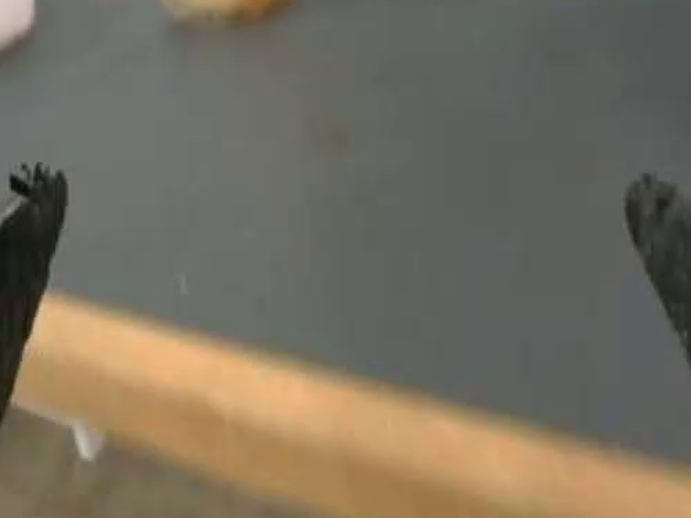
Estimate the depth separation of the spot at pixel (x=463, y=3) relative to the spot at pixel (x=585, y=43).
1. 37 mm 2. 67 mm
2
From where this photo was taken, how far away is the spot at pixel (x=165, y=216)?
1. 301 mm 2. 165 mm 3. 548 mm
1
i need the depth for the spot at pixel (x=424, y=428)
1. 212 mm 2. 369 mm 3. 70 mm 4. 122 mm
1
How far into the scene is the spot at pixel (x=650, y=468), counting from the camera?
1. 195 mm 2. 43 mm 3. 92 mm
1
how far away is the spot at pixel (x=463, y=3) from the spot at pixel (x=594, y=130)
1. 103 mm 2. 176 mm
2
